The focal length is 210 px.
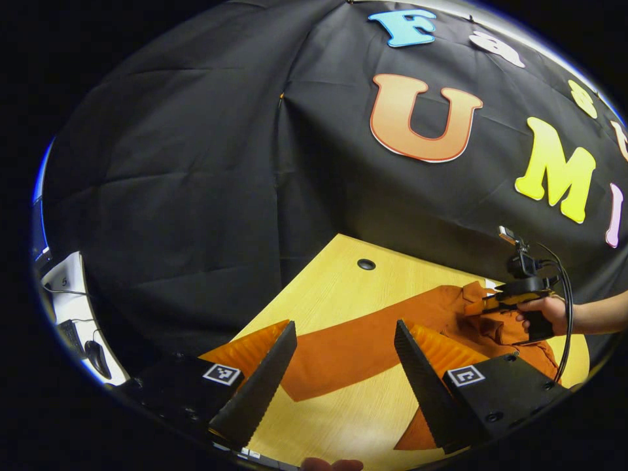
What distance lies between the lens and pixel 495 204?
1.353ft

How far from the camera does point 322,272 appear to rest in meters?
0.507

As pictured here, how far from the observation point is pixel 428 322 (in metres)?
0.352

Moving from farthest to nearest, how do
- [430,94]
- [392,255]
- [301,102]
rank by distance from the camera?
[392,255], [301,102], [430,94]

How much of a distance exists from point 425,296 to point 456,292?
119mm

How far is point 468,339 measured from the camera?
29.3 centimetres

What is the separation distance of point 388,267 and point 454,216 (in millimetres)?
256

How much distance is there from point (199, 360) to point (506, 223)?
2.316ft

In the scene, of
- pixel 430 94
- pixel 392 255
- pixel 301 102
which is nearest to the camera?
pixel 430 94

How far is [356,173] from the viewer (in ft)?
1.876

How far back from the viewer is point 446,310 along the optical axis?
1.276 feet

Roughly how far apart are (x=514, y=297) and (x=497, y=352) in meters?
0.179

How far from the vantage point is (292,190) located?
66.4 centimetres

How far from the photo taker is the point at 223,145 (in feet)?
1.662

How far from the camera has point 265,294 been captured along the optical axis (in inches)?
29.31

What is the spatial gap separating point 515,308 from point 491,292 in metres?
0.315

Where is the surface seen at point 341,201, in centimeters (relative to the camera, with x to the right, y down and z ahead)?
(8.4, -12.4, 65.3)

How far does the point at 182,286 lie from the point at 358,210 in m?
0.644

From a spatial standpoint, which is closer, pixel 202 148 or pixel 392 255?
pixel 202 148

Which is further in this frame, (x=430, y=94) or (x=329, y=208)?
(x=329, y=208)

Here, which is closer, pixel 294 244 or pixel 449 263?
pixel 449 263

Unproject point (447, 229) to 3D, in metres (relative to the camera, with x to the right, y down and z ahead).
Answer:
(0.387, -0.021, 0.524)

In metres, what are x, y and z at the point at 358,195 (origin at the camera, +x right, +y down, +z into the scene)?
(0.130, -0.139, 0.610)
